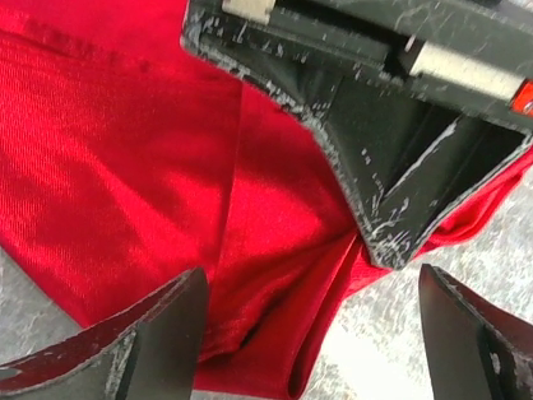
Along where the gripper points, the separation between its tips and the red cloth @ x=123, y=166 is 48 mm.
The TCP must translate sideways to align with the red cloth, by 69 mm to the left.
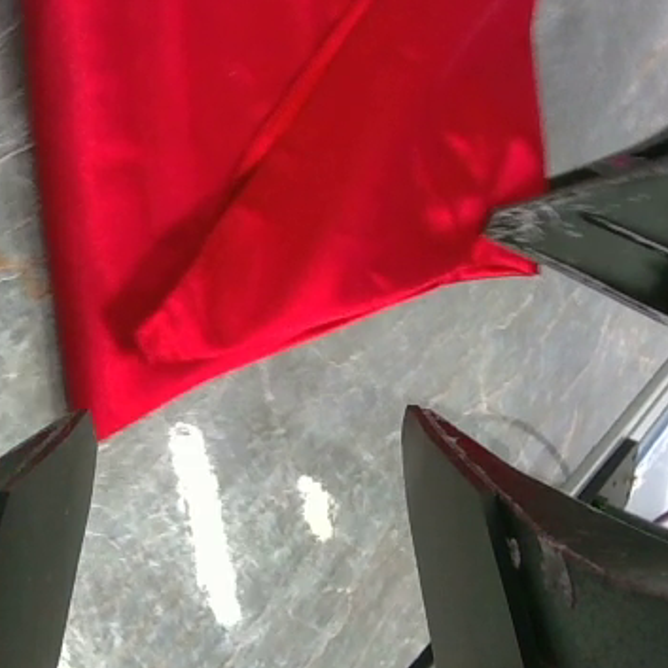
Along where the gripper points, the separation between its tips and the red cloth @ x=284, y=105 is 108 mm.
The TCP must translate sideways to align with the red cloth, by 11 mm to the right.
